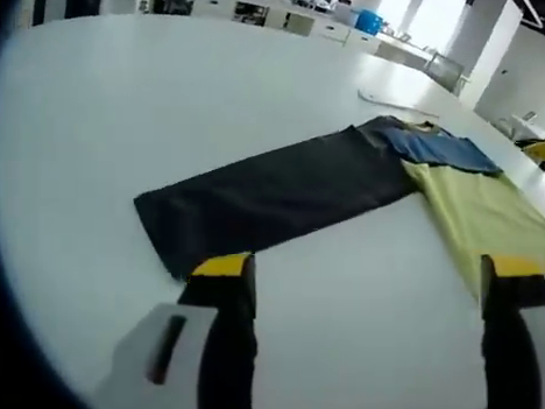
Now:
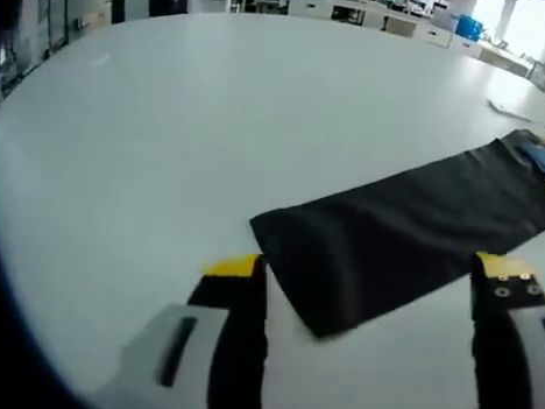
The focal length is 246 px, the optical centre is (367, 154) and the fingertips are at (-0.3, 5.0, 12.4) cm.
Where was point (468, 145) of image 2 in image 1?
[322, 132]
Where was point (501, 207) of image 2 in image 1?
[342, 184]
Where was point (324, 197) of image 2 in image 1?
[193, 176]
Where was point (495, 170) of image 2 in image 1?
[342, 152]
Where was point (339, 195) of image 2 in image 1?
[204, 175]
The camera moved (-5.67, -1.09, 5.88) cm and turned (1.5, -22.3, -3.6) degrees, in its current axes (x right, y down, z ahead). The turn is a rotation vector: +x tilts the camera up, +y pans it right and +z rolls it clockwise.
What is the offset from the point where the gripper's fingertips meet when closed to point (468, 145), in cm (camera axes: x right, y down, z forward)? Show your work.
Match in image 1: (322, 132)
Lens distortion: too large to triangulate
Depth by eye ≈ 30.5 cm
Right of the camera ≈ 13.4 cm
Down from the camera ≈ -1.2 cm
From the fingertips = (right, down, depth) − fingertips = (13.4, -1.2, 30.5) − (-0.3, 5.0, 12.4) = (13.7, -6.2, 18.1) cm
Between the fingers? no
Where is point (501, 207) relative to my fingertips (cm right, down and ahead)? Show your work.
Match in image 1: (342, 184)
Lens distortion: too large to triangulate
Depth by eye ≈ 21.6 cm
Right of the camera ≈ 13.4 cm
Down from the camera ≈ 5.4 cm
From the fingertips = (right, down, depth) − fingertips = (13.4, 5.4, 21.6) − (-0.3, 5.0, 12.4) = (13.7, 0.4, 9.2) cm
Between the fingers? no
